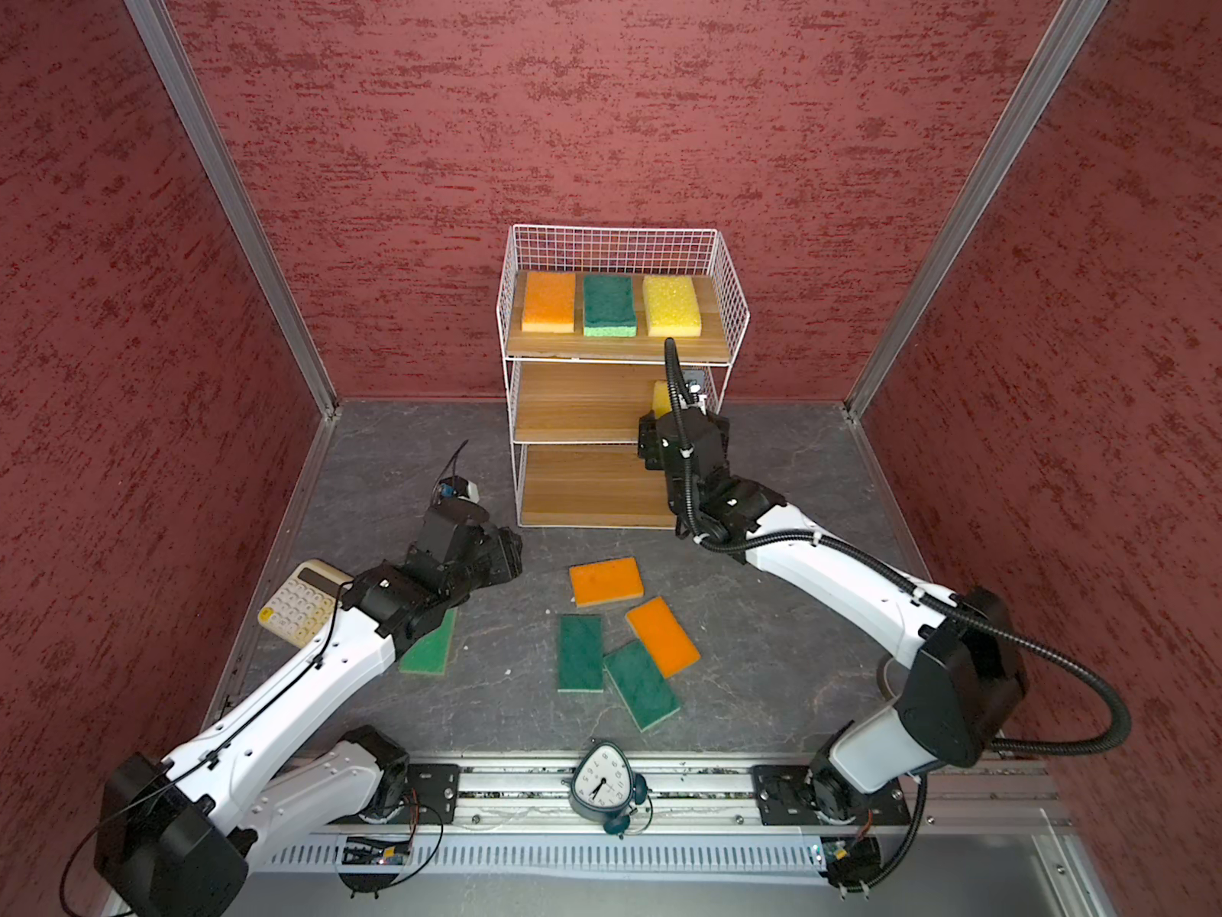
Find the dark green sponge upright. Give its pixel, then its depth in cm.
(580, 639), 89.1 cm
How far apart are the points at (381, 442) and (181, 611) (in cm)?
46.4
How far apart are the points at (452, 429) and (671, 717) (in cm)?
71.0
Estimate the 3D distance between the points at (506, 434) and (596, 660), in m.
0.382
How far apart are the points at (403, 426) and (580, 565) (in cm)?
51.2
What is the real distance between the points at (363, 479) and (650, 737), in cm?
71.2
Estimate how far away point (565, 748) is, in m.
0.804
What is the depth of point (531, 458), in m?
1.130
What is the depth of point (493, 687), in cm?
85.6
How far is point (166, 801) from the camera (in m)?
0.449
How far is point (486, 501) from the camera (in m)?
1.070
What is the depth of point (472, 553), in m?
0.611
